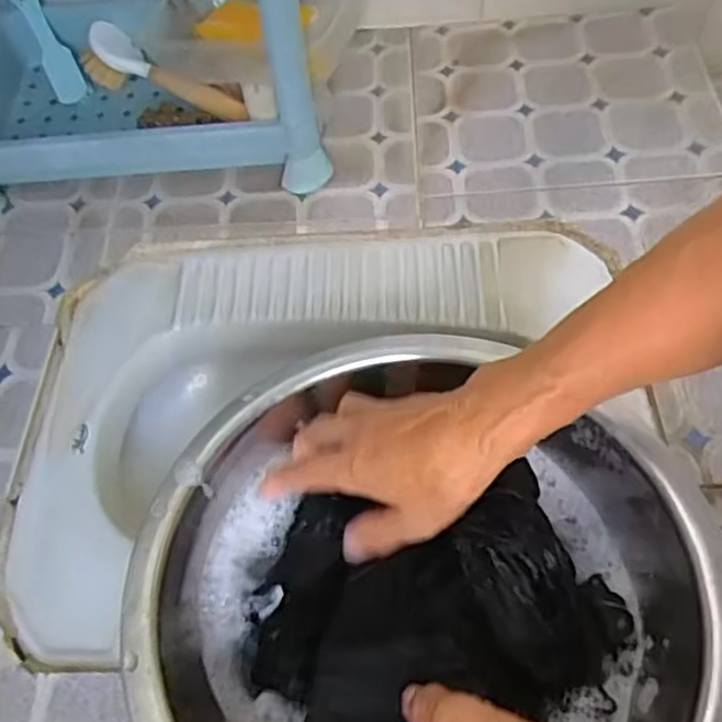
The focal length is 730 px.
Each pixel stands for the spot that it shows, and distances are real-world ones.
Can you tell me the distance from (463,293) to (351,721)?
0.36 meters

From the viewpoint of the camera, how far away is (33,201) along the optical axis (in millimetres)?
734

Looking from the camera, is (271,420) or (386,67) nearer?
(271,420)

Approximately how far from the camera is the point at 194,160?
0.72 metres

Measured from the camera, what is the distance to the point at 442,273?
64.5 centimetres

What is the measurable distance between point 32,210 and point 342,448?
47.9 cm

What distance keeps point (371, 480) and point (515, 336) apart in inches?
9.79

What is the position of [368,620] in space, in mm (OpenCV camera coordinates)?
(4, 147, 417)

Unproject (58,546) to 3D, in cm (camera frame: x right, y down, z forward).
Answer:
(-23.0, 14.1, 55.3)

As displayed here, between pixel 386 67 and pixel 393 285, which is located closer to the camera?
pixel 393 285

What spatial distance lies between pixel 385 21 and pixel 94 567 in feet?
2.25

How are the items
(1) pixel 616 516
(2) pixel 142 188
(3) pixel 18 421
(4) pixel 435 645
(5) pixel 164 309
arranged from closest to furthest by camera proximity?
(4) pixel 435 645 < (1) pixel 616 516 < (3) pixel 18 421 < (5) pixel 164 309 < (2) pixel 142 188

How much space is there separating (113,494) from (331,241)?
295 millimetres

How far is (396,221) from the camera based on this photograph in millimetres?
686

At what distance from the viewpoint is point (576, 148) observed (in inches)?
28.79

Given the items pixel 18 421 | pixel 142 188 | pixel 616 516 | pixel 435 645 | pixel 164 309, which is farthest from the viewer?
pixel 142 188

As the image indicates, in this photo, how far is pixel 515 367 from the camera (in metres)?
0.39

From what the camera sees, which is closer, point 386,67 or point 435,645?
point 435,645

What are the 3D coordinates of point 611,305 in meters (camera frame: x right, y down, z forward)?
(0.121, -0.027, 0.355)

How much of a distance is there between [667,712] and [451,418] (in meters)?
0.22

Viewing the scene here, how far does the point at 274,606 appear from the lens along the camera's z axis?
467mm

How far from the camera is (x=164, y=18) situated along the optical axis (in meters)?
0.76

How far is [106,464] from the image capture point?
593mm
